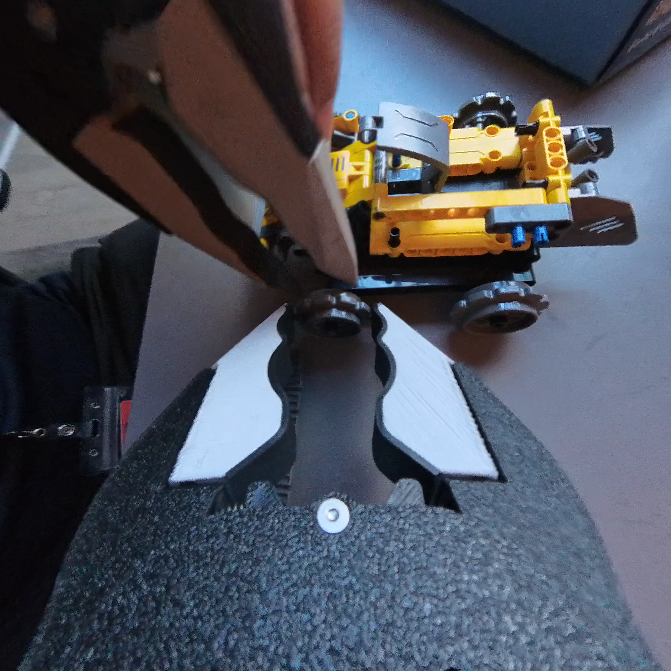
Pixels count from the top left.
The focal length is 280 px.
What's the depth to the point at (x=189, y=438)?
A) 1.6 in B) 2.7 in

B

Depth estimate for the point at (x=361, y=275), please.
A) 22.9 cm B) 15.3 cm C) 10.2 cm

B

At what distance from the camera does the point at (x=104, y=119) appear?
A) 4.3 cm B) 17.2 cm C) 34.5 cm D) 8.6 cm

D

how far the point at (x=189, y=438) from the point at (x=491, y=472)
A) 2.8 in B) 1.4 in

A

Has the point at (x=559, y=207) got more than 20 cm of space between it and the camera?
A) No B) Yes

A

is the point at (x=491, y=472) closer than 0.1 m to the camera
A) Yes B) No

A

